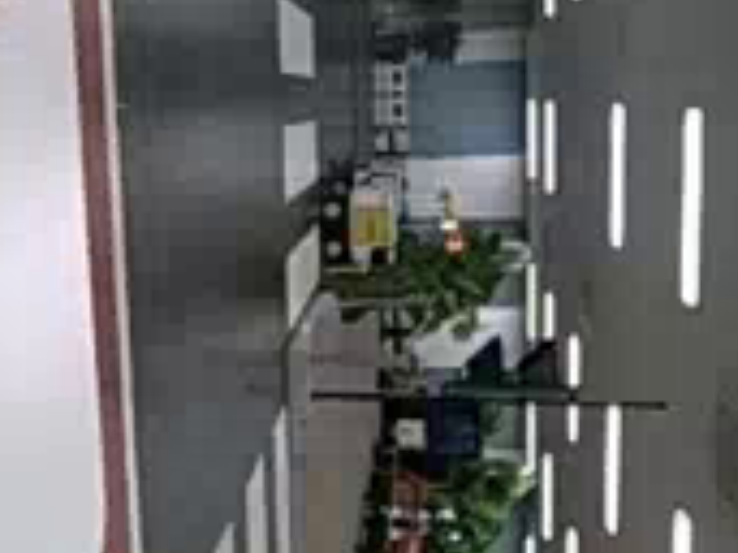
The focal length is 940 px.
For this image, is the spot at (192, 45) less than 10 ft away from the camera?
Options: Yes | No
No
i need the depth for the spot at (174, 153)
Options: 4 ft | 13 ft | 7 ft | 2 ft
13 ft
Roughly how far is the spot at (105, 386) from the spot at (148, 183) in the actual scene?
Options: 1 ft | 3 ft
3 ft
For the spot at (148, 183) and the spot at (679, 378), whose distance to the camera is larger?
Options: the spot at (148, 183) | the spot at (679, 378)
the spot at (679, 378)
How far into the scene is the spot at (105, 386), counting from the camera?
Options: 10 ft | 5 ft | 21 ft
10 ft
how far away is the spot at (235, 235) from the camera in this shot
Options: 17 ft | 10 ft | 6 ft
17 ft
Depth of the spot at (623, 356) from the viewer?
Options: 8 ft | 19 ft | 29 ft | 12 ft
29 ft
